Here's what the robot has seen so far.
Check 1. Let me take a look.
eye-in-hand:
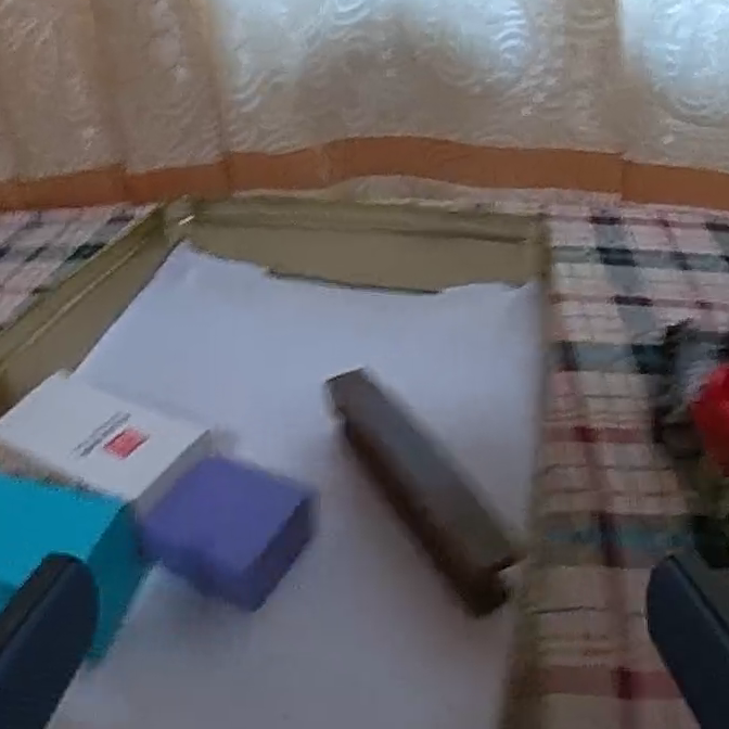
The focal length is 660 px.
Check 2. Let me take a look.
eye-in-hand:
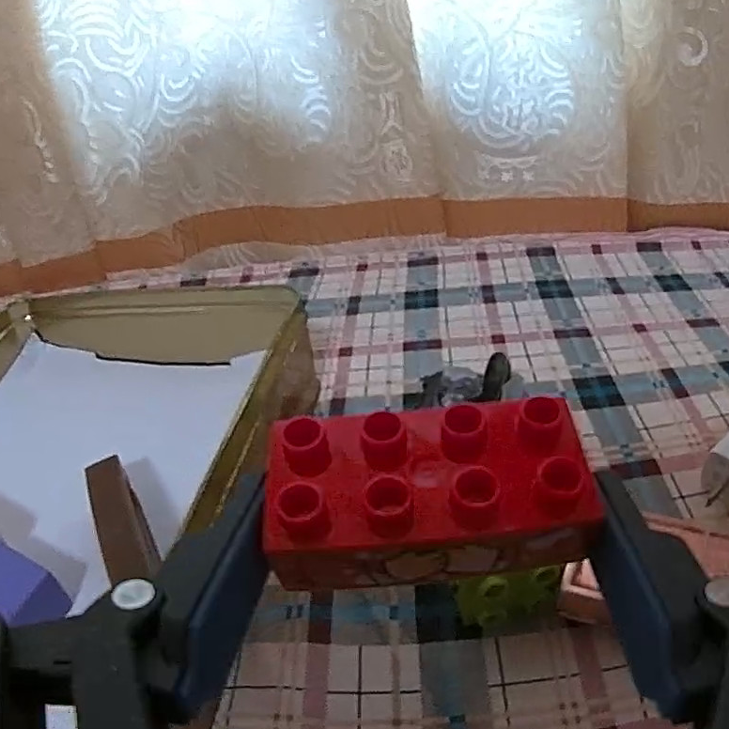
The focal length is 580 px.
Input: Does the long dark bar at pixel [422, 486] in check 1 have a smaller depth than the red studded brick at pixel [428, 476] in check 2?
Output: no
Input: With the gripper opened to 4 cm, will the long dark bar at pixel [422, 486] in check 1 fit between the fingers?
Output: yes
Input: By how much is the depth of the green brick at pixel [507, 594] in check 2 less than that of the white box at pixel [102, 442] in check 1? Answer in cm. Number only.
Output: 4.6
